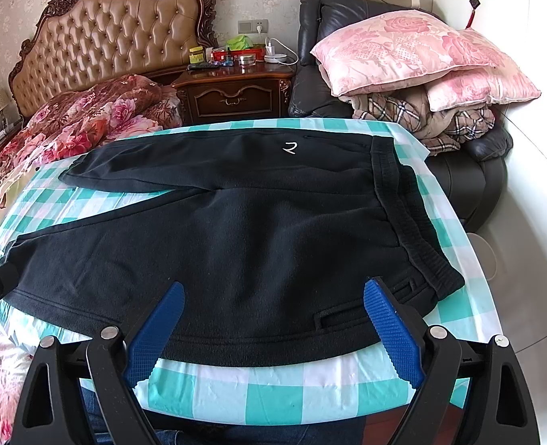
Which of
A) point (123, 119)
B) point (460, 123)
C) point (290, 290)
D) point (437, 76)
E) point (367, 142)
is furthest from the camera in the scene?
point (123, 119)

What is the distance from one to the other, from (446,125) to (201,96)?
1.03 meters

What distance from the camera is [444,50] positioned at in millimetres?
459

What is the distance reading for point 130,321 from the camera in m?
0.08

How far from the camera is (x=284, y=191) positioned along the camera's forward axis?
362 millimetres

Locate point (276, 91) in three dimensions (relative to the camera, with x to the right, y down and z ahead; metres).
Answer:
(0.012, -0.602, 1.030)

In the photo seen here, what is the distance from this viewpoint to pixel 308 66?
100.1 cm

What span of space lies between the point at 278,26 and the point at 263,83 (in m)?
0.53

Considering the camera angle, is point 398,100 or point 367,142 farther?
point 398,100

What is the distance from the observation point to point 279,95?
1045mm

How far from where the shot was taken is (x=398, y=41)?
1.727 ft

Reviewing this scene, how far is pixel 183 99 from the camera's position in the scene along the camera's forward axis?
1.03m

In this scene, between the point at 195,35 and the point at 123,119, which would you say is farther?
the point at 195,35

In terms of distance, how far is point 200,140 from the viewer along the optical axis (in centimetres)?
52.2

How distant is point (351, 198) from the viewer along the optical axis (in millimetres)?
351

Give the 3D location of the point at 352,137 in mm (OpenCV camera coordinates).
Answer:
(167, -177, 483)

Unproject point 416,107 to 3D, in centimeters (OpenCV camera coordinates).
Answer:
(46.0, -36.6, 64.0)

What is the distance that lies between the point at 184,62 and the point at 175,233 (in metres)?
1.34

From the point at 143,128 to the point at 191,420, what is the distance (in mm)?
1062

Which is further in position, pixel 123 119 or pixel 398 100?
pixel 123 119

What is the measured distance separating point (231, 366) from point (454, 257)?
0.33 metres

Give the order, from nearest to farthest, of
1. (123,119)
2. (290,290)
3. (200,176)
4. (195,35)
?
(290,290) < (200,176) < (123,119) < (195,35)

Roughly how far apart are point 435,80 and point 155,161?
83.8 centimetres
